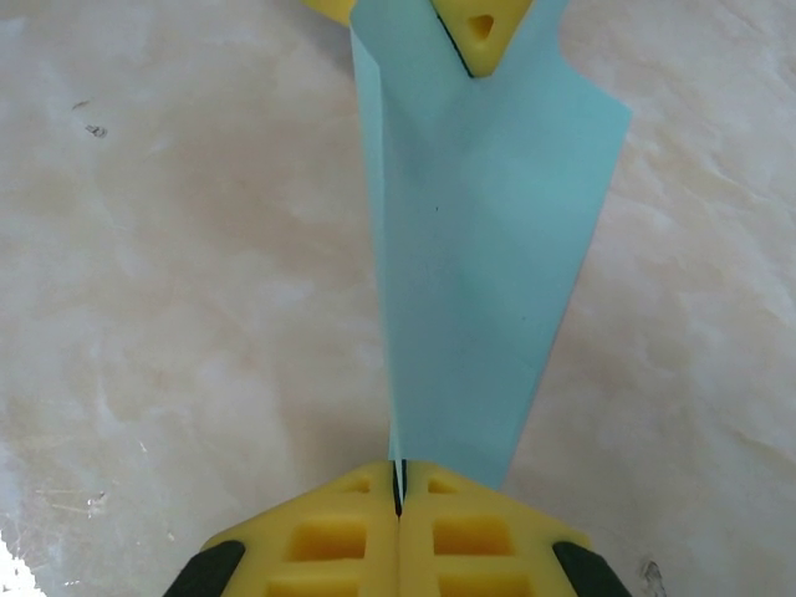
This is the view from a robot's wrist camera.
> Which way is the paper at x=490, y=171 from the fingertips, left or right, and how far (inches)? A rough figure will do. Tell me briefly.
It's 1 inch right.
> What vertical offset, in the gripper frame, lies between the paper and the gripper's approach axis (inches)? A rough figure will do. Tell me briefly.
Looks like 2 inches up.
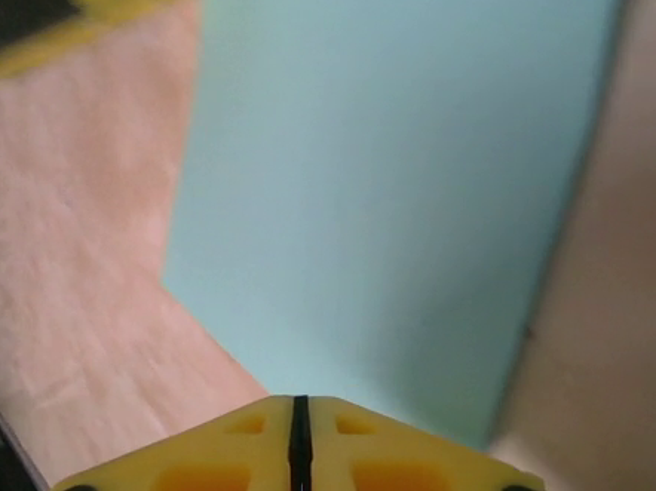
> What vertical offset, in the gripper frame, lies between the turquoise sheet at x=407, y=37 and the gripper's approach axis (inches)? A rough figure will do. Tell me briefly.
Looks like 2 inches up.
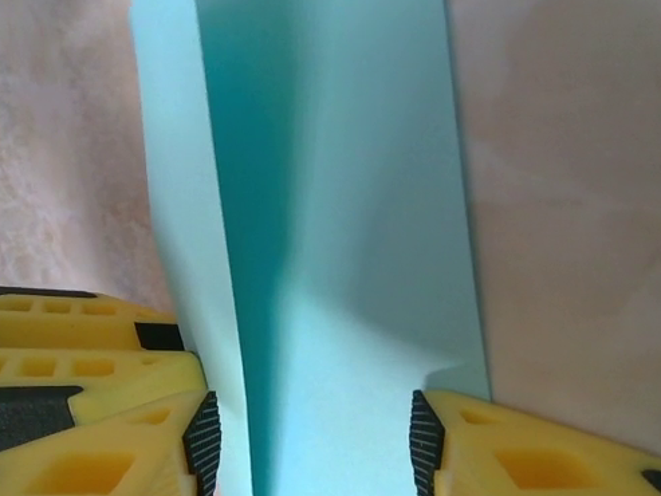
> What vertical offset, in the gripper frame, lies between the paper at x=326, y=43 and the gripper's approach axis (inches)? A rough figure will do. Tell me briefly.
Looks like 2 inches up.
